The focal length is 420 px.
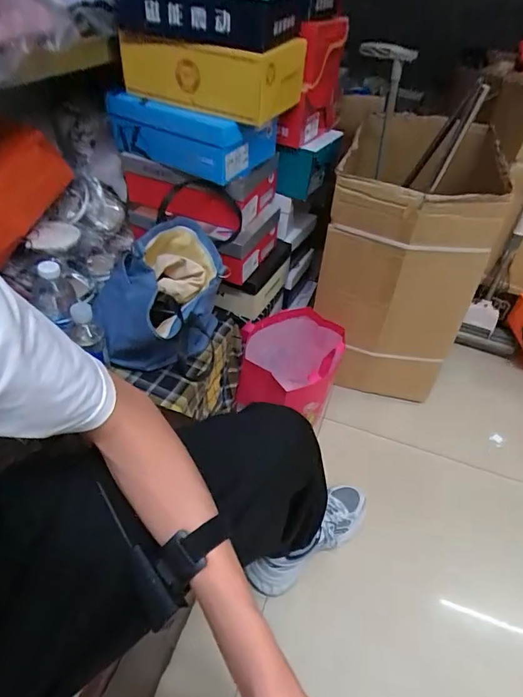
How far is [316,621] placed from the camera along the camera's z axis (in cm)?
87.0

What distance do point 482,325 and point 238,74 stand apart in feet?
3.385

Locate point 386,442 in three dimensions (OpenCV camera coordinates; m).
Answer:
(0.346, 0.258, 1.160)

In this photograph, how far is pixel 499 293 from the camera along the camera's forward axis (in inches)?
51.91

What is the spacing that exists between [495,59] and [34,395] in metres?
1.579

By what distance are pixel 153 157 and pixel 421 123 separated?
0.798 m

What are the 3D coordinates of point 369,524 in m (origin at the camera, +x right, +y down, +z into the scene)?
(0.254, 0.414, 0.990)

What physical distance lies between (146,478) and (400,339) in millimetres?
878

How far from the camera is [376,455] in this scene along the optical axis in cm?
113.5

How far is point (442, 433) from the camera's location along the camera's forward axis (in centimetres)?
116.7

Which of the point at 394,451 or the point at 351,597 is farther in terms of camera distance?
the point at 394,451

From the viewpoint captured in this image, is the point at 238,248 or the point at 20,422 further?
the point at 238,248

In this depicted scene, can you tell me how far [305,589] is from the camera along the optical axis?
0.907m

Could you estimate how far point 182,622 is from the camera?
2.541ft

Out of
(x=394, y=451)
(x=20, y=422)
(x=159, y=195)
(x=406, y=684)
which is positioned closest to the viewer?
(x=20, y=422)

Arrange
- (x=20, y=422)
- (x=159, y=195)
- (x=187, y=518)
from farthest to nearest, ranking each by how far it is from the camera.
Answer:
(x=159, y=195), (x=187, y=518), (x=20, y=422)

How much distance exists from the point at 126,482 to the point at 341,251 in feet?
2.545

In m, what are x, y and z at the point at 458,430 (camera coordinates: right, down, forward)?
(0.548, 0.229, 1.172)

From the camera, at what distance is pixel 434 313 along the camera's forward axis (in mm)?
1031

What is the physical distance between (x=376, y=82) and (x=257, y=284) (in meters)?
0.687

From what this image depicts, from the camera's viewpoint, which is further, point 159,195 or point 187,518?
point 159,195

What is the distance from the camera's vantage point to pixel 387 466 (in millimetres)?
1119

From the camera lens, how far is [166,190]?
3.188 feet
